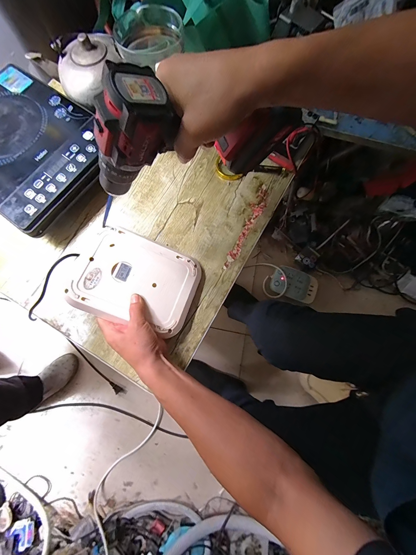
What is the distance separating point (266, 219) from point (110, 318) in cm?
36.8

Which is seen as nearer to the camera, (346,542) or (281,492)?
(346,542)

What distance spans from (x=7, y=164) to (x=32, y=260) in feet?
0.644

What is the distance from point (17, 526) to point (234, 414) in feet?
3.130

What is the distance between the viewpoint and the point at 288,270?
3.048 feet

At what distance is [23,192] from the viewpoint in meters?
0.457

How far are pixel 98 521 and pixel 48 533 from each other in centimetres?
15.8

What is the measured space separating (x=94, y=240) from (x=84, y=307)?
0.122 meters

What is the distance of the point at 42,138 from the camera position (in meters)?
0.489

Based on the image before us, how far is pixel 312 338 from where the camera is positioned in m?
0.428

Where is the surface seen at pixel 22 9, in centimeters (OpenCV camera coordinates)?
(-42.5, -61.5, 54.2)

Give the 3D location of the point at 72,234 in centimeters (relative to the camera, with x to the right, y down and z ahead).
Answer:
(-29.4, -9.4, 51.3)

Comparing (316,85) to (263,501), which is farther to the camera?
(263,501)

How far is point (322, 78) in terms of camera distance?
213mm

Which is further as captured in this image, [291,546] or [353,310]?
[353,310]

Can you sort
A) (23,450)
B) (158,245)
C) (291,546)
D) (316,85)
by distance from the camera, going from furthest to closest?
(23,450) → (158,245) → (291,546) → (316,85)

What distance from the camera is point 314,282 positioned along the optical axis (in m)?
0.936

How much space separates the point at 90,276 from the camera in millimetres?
410

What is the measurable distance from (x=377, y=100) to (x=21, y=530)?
1.327m

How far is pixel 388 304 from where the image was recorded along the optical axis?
36.98 inches

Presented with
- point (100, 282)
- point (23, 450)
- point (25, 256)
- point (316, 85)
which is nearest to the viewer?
point (316, 85)

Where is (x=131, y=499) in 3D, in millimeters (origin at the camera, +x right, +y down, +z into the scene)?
(-253, 727, 776)

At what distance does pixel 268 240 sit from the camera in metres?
0.982
